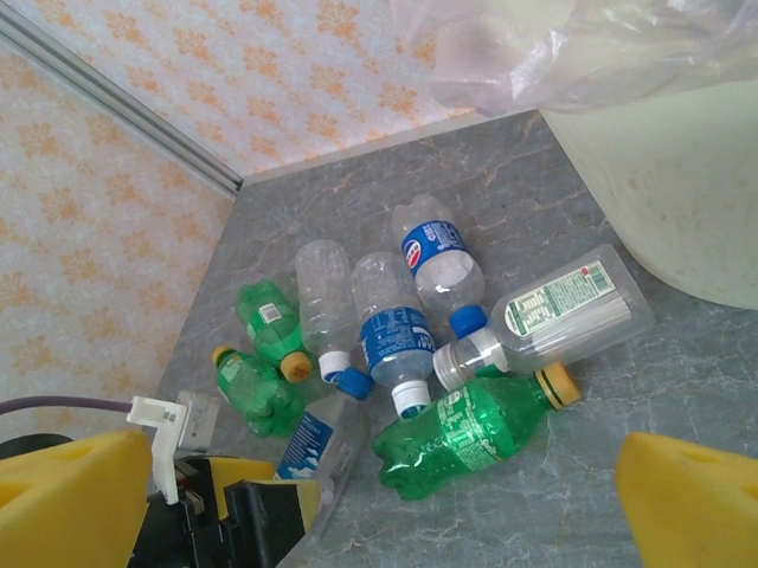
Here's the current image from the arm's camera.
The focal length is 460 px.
Quick question: the blue-labelled bottle near column 396, row 337 or the green bottle near column 488, row 419, which is farther from the gripper's fingertips? -> blue-labelled bottle
With a reach of 10 cm from the fingertips, would the gripper be able to touch the yellow cap near column 561, row 391 without moving the arm? -> no
